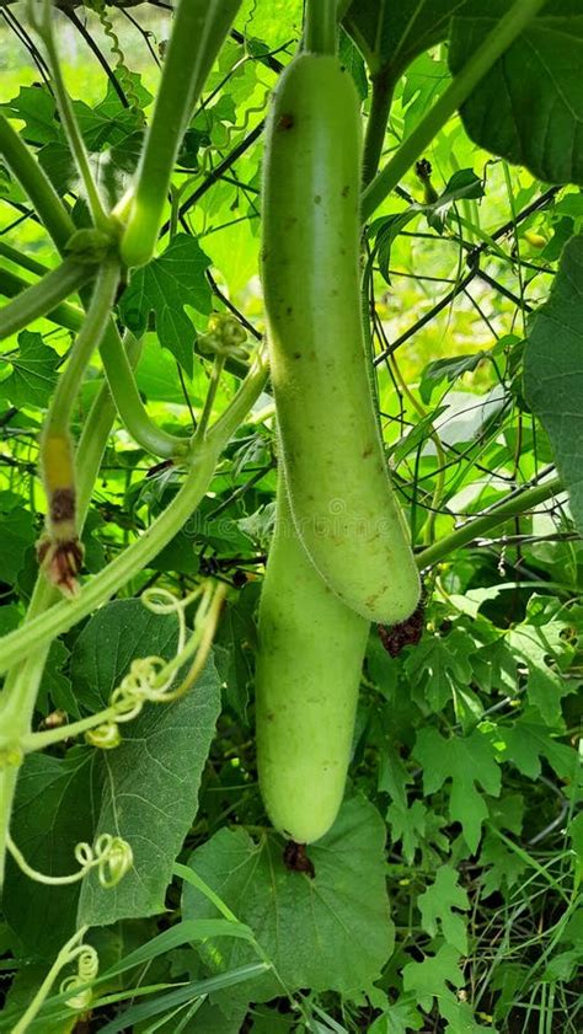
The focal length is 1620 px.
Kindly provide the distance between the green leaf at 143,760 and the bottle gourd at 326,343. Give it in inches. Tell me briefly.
Straight line: 15.0 inches.
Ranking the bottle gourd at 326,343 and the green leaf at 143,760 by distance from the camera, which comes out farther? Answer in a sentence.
My answer is the green leaf.
